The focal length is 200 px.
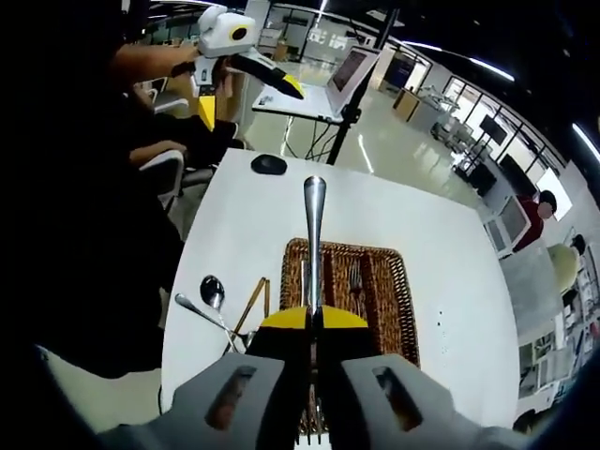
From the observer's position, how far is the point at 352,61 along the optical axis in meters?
0.507

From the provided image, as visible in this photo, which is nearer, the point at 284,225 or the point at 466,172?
the point at 284,225

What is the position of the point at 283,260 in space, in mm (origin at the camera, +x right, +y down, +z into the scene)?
(-53, 82, 372)

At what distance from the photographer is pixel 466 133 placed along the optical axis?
12.945 feet

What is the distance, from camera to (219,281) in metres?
0.323

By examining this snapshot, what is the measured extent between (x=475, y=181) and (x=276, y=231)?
467.9 cm

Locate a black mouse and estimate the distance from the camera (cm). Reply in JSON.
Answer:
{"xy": [269, 164], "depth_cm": 51.8}

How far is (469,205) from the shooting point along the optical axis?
2661 millimetres

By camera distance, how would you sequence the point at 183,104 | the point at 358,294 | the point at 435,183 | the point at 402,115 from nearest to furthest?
1. the point at 358,294
2. the point at 183,104
3. the point at 435,183
4. the point at 402,115

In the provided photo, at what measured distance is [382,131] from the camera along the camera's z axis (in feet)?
10.802

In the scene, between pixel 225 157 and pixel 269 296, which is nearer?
pixel 269 296

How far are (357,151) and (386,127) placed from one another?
1701 mm

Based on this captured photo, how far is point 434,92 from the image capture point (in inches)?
152.64

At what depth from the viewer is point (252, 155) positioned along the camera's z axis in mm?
565

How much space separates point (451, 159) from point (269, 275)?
517.0 cm

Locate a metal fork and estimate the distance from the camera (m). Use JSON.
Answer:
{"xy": [314, 216], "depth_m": 0.145}

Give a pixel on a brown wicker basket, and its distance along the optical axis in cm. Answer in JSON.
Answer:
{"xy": [405, 309], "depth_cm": 34.5}

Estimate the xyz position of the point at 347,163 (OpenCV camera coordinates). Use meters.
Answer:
(0.428, -0.641, 2.254)

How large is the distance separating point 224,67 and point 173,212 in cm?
107.9

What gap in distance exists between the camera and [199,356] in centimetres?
22.8

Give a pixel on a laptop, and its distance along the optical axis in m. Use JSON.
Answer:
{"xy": [330, 84], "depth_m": 0.648}
